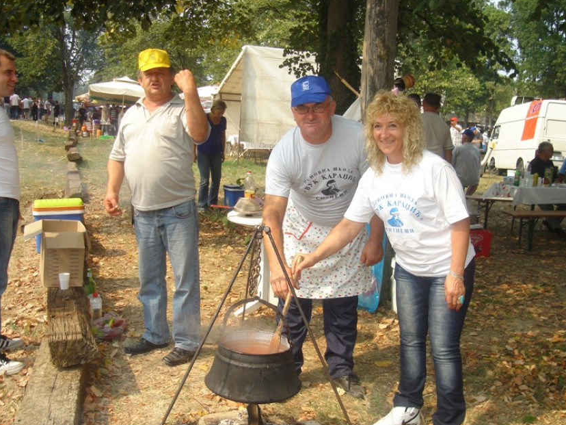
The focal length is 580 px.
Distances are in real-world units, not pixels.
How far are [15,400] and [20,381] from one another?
23 centimetres

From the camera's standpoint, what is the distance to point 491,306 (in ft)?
19.8

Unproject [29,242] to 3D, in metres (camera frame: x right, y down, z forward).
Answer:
(-3.47, 0.41, 7.85)

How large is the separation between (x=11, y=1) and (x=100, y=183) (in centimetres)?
642

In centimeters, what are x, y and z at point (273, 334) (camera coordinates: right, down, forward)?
(-5, 64, 303)

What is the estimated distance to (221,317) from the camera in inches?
218

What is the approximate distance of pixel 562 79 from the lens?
112 ft

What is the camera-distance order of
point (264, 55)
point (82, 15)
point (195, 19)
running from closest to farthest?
1. point (82, 15)
2. point (195, 19)
3. point (264, 55)

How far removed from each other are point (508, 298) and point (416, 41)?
1967 cm

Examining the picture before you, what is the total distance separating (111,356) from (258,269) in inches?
71.8

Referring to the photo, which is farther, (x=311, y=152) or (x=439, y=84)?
(x=439, y=84)

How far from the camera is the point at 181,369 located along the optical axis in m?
4.16

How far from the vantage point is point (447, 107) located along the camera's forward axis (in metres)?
38.1

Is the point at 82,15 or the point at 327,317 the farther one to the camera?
the point at 82,15

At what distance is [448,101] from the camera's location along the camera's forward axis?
3591 centimetres

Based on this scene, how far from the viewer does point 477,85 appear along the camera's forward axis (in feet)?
116

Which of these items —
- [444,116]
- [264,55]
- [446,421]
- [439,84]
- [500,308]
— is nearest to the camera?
[446,421]

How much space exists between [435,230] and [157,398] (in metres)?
2.13

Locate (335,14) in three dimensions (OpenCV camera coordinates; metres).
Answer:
(0.74, -2.82, 8.21)

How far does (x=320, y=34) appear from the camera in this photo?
28.8 feet

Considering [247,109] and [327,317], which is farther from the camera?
[247,109]

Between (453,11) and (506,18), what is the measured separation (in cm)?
3953

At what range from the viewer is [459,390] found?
3.12 meters
